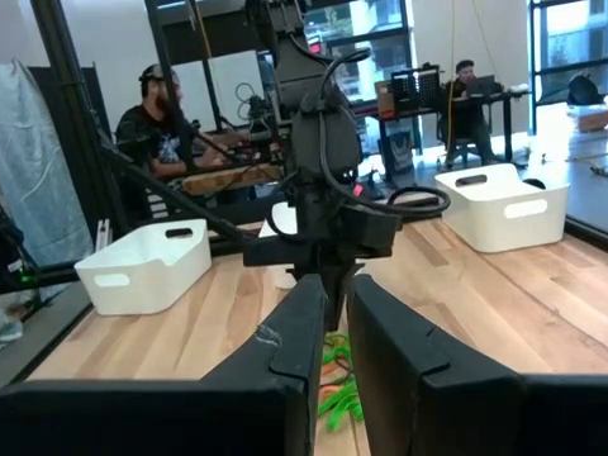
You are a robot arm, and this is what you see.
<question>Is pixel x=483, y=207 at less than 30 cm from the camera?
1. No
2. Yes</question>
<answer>1</answer>
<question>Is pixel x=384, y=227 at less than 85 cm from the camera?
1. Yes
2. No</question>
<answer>1</answer>
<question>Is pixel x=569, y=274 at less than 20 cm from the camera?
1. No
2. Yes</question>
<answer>1</answer>
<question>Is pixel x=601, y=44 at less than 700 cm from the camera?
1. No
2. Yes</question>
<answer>2</answer>
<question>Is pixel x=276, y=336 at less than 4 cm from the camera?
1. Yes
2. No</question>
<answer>2</answer>
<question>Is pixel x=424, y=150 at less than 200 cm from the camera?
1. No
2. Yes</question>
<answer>1</answer>
